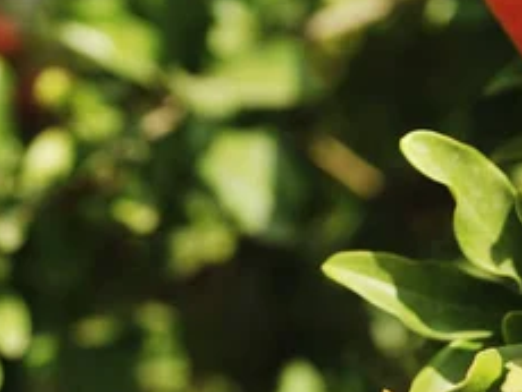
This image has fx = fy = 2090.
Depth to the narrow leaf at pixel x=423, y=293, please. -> 17.6 inches.
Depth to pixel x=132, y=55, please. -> 23.7 inches.
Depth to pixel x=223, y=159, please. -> 23.6 inches.
